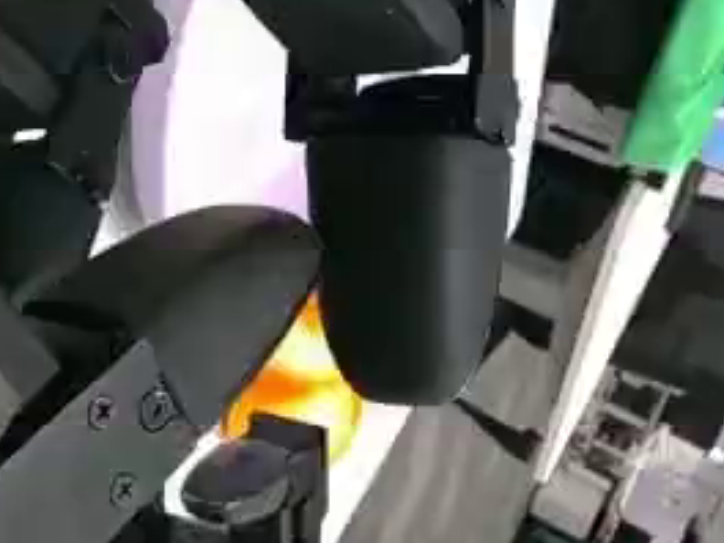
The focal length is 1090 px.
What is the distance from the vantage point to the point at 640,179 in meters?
1.11

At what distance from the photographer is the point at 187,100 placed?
0.34m

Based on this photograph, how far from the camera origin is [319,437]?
357 millimetres

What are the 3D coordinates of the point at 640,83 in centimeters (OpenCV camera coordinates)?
(27.0, -18.4, 103.8)

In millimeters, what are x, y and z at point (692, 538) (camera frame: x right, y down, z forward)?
(1856, 1499, 6225)

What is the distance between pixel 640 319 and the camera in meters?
2.23

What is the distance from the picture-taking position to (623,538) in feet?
20.72

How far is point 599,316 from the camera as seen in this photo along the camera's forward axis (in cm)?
134.1

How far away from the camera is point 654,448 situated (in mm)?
6421

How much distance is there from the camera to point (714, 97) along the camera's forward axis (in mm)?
1089

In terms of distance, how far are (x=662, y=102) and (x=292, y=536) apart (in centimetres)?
77.3

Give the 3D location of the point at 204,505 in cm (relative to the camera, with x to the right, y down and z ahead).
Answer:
(-4.6, 6.8, 32.1)

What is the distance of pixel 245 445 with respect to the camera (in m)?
0.34
